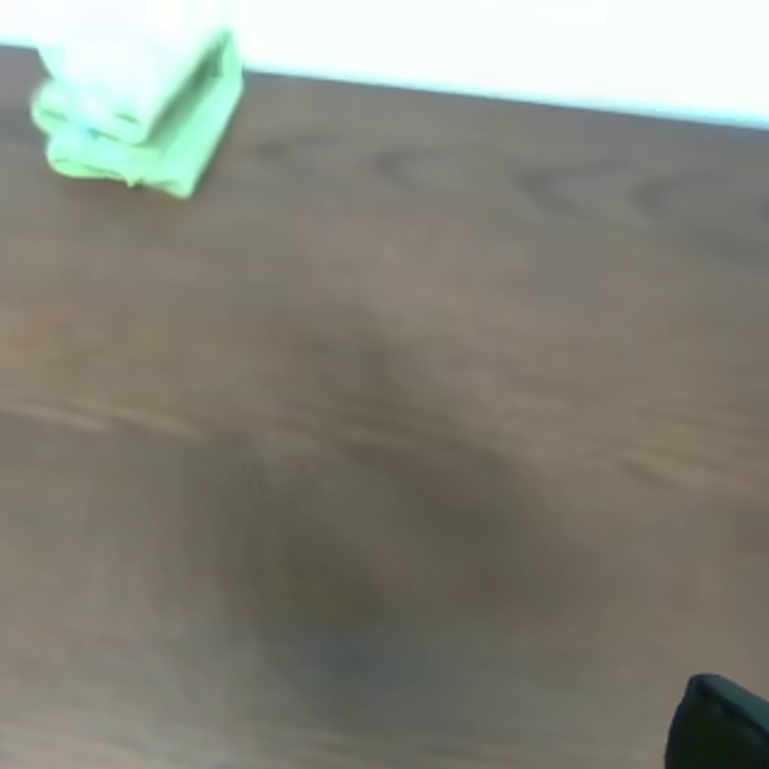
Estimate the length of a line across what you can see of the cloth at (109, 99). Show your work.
True size ≈ 15.6 cm
Opposite edges: (35, 99), (240, 99)
Size in the image = 240 − 35 = 205 px
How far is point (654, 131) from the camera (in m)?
0.641
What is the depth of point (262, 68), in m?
0.643
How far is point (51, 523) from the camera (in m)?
0.430
